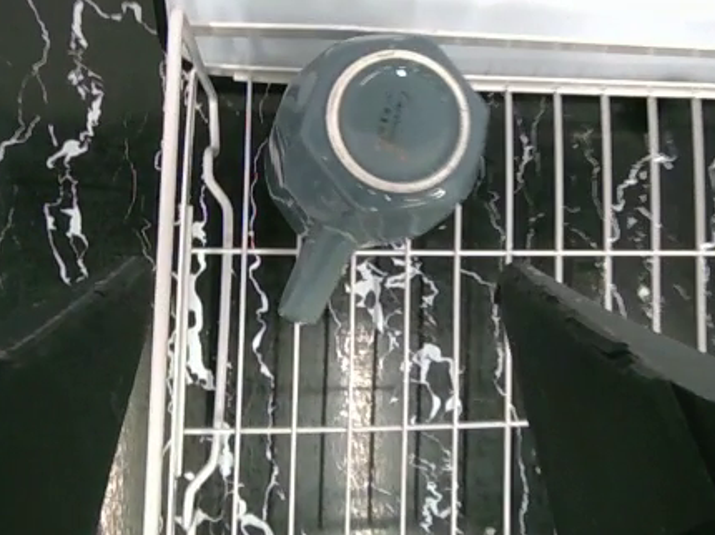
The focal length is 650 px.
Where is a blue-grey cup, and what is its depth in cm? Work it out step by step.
Location: (376, 142)
Opposite edges: (287, 90), (404, 236)
Apparent span = √((404 - 287)² + (236 - 90)²) = 187 px
True span ≈ 6.4 cm
Distance = focal length · true span / apparent span = 650 · 6.4 / 187 = 22.2 cm
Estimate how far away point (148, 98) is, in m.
0.356
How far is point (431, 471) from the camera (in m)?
0.357
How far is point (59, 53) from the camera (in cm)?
35.2
